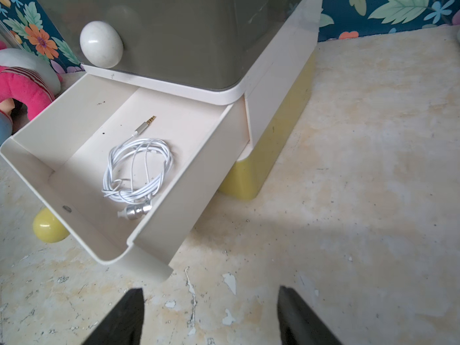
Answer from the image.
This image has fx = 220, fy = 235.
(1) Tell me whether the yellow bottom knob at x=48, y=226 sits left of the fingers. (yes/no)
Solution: Yes.
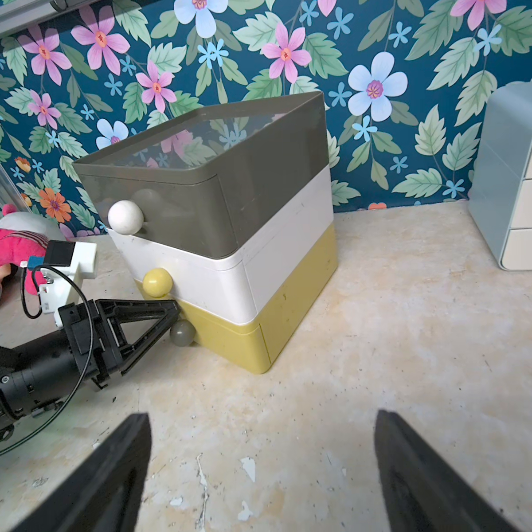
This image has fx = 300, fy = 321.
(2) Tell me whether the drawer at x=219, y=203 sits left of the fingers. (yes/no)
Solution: Yes.
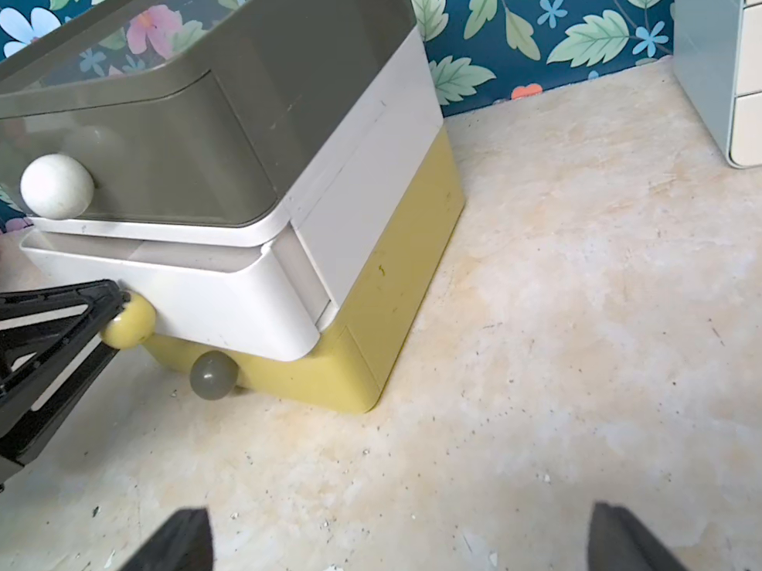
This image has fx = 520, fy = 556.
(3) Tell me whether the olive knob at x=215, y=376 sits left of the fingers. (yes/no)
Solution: Yes.
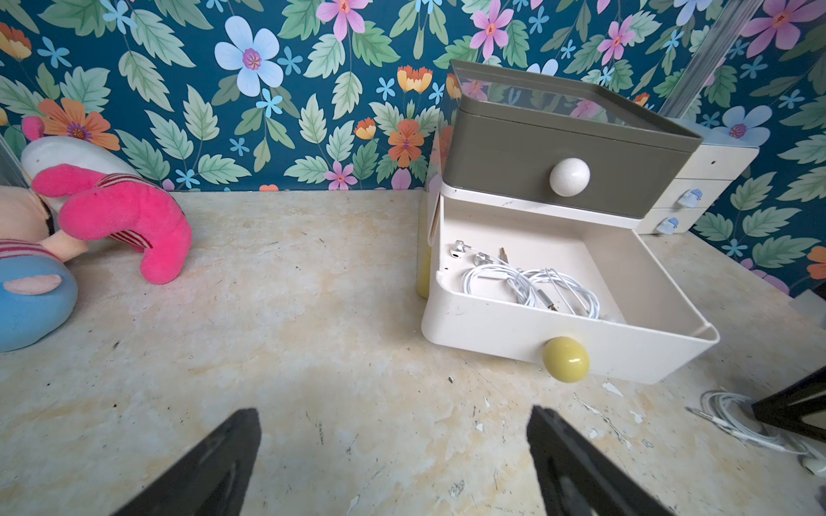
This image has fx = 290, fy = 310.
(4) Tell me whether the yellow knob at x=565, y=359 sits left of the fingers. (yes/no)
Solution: No.
